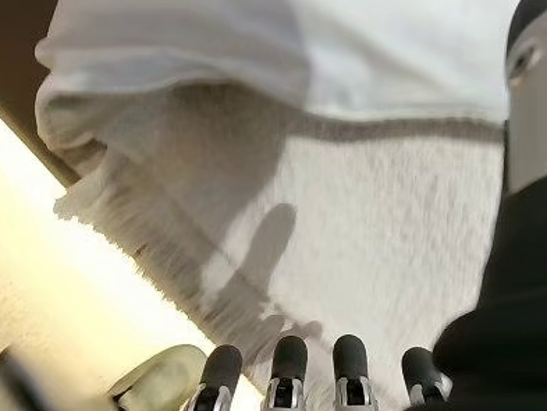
Kindly provide the distance between the surface at (242,41) and the surface at (391,42).
[a] 1.6 inches
[b] 2.9 inches
[c] 5.1 inches
[d] 0.9 inches
=> b
Estimate how far from the lens the surface at (81,9) is.
[a] 6.0 inches
[b] 9.5 inches
=> b
So how far away from us is the surface at (233,158) in this picture?
[a] 4.9 inches
[b] 20.0 inches
[c] 9.9 inches
[d] 40.6 inches
=> c
Depth-wise, how much farther is the surface at (22,7) than the surface at (160,148)?
[a] 2.9 inches
[b] 4.7 inches
=> a
